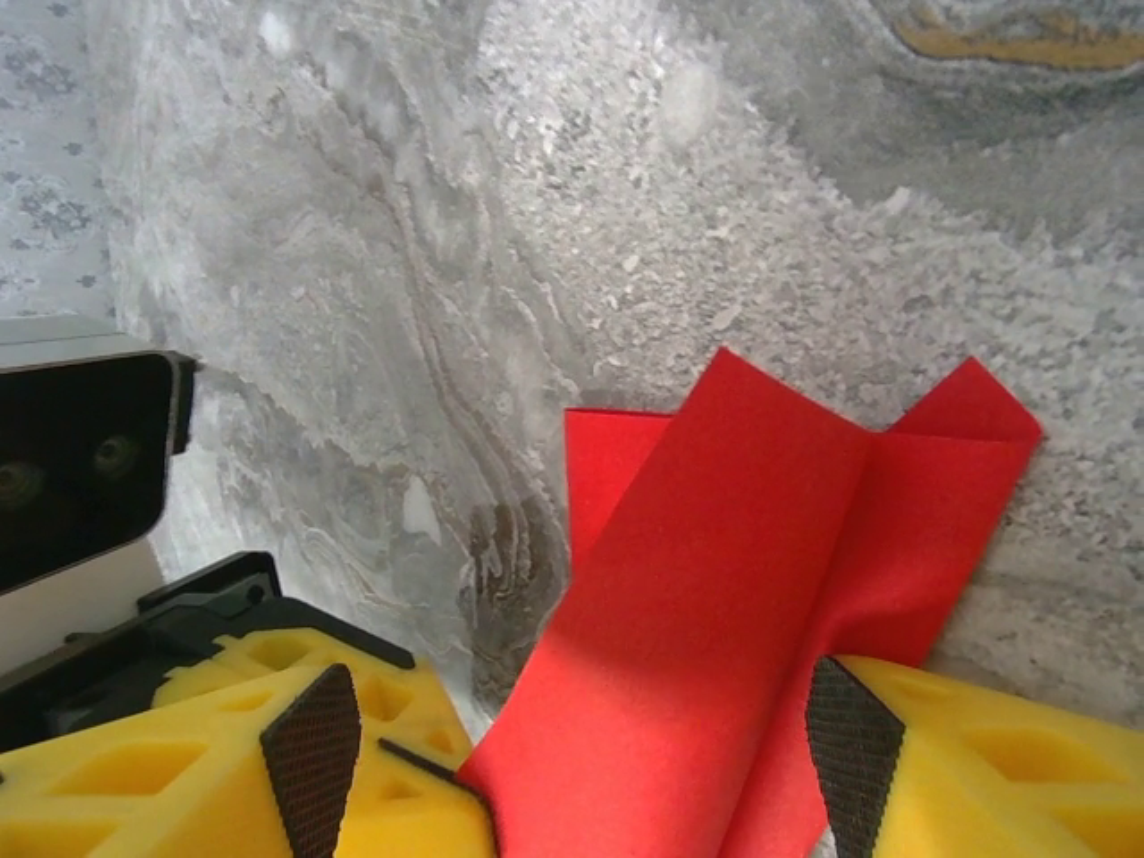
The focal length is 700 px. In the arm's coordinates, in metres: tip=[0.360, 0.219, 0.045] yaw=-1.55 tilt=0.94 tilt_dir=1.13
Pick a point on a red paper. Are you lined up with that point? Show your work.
Red paper: pixel (757, 535)
Spot straight below the gripper: (612, 682)
Gap right in the image ≈ 0.015 m
Gap up in the image ≈ 0.022 m
Image right, in the arm's axes = (cos(yaw), sin(yaw)) = (cos(-1.55), sin(-1.55)) = (0.021, -1.000)
Image up, in the arm's axes = (-sin(yaw), cos(yaw)) = (1.000, 0.021)
Move = gap right × image right + gap up × image up = 0.015 × (0.021, -1.000) + 0.022 × (1.000, 0.021) = (0.022, -0.015) m
New position = tip + move = (0.360, 0.219) + (0.022, -0.015) = (0.382, 0.204) m
Length of the move = √(0.022² + (-0.015)²) = 0.027 m
Lined up (within 0.02 m)? 0.027 ≥ 0.02, so no
